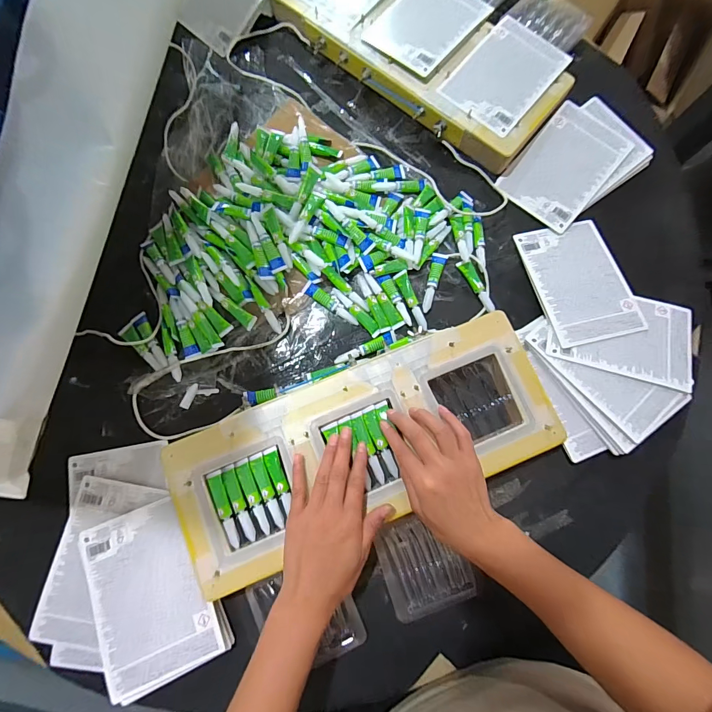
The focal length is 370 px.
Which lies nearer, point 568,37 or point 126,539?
point 126,539

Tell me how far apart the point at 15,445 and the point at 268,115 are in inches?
19.80

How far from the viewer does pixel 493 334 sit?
0.438m

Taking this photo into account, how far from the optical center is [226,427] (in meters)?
0.409

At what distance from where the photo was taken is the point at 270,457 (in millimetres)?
406

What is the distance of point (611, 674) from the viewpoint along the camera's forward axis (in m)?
0.300

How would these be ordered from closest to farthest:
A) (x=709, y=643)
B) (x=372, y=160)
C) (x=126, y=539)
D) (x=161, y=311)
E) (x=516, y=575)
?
(x=516, y=575) < (x=126, y=539) < (x=161, y=311) < (x=372, y=160) < (x=709, y=643)

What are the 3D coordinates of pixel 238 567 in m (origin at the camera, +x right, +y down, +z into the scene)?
(-0.123, 0.221, 0.386)

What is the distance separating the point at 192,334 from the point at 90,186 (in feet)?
0.595

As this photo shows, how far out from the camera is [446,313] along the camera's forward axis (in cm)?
48.6

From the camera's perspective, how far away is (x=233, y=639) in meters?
0.398

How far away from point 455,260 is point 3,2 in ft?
1.604

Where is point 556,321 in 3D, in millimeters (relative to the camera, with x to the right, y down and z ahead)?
(251, -44, 461)

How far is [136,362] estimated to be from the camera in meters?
0.453

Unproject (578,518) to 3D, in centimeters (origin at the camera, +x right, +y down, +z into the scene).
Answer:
(26.4, 19.3, 43.6)

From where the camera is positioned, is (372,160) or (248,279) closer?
(248,279)

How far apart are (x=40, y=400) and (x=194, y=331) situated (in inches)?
6.72

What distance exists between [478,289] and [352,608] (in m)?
0.403

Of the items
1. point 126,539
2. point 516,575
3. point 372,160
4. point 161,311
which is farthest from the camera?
point 372,160

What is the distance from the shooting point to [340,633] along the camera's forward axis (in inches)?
15.91

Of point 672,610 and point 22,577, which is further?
point 672,610

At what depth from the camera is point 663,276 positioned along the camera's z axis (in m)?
0.518

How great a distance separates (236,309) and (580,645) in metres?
0.482
